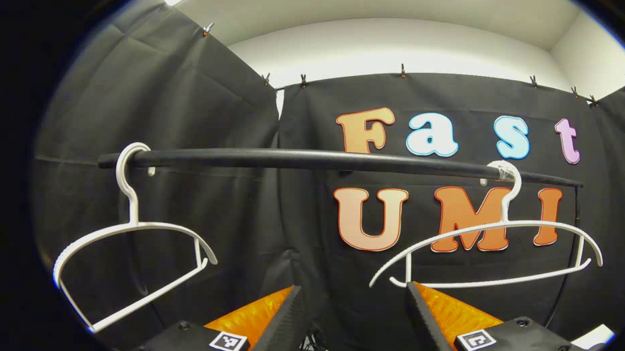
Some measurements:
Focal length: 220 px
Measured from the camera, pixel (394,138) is 89.7 cm away.
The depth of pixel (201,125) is 73.1 cm.
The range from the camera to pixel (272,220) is 102.6 cm.
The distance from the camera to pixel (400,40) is 117.9 cm.
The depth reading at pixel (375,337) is 79.2 cm.
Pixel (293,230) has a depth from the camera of 102.0 cm.
